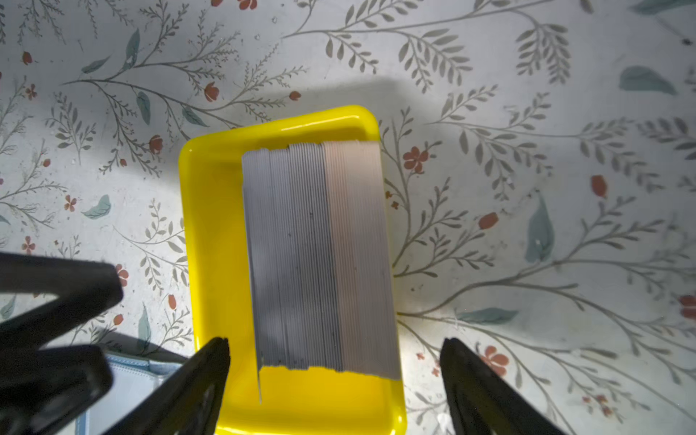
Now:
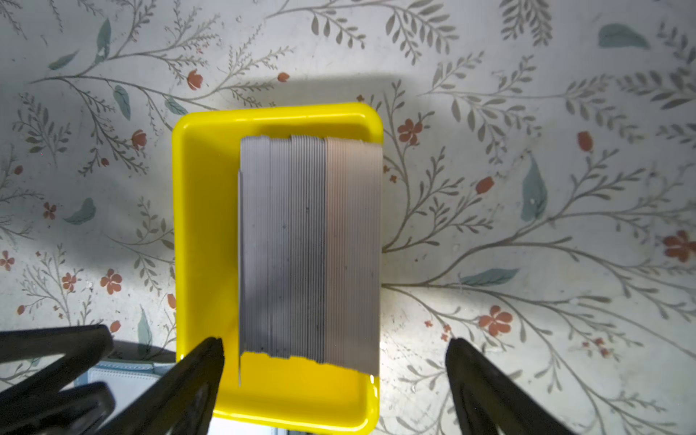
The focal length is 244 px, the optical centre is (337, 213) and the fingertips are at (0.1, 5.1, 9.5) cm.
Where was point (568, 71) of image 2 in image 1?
[585, 111]
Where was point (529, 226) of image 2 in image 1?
[533, 267]
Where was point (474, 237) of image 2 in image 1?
[474, 272]
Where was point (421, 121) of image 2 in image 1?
[427, 150]
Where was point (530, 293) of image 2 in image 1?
[529, 337]
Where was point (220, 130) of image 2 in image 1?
[226, 148]
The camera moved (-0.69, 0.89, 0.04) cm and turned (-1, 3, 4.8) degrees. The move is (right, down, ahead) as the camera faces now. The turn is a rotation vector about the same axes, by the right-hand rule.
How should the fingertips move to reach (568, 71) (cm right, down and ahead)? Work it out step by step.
Same point in image 1: (585, 111)
Lens distortion: small, but non-square pixels can throw off triangulation
Depth ≈ 12.2 cm
Right of the camera ≈ 11.6 cm
Down from the camera ≈ -6.7 cm
From the fingertips = (right, down, depth) − fingertips = (11.6, -6.7, 12.2) − (0.1, 5.1, 9.5) = (11.5, -11.8, 2.7) cm
Is that point where the fingertips would close? no
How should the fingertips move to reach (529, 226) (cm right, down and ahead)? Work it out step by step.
Same point in image 1: (533, 267)
Lens distortion: small, but non-square pixels can throw off triangulation
Depth ≈ 12.7 cm
Right of the camera = (x − centre x) × depth ÷ focal length = (529 − 337) × 12.7 ÷ 244 = 10.0 cm
Down from the camera = (y − centre y) × depth ÷ focal length = (226 − 213) × 12.7 ÷ 244 = 0.7 cm
From the fingertips = (right, down, depth) − fingertips = (10.0, 0.7, 12.7) − (0.1, 5.1, 9.5) = (9.9, -4.4, 3.2) cm
Is that point where the fingertips would close? no
